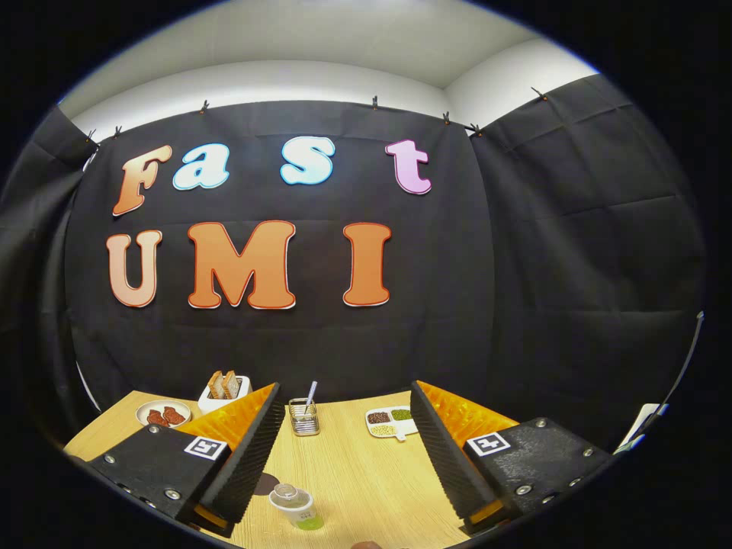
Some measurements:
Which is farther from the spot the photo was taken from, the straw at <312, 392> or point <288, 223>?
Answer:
Point <288, 223>.
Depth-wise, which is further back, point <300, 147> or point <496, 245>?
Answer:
Point <496, 245>.
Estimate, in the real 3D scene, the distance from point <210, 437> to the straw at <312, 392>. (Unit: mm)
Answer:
About 610 millimeters.
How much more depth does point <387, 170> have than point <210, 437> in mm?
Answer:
About 765 millimeters.
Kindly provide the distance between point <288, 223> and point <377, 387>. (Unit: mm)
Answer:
About 688 millimeters.
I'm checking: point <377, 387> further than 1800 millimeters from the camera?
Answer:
Nope.
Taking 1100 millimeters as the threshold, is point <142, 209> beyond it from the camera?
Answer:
Nope.
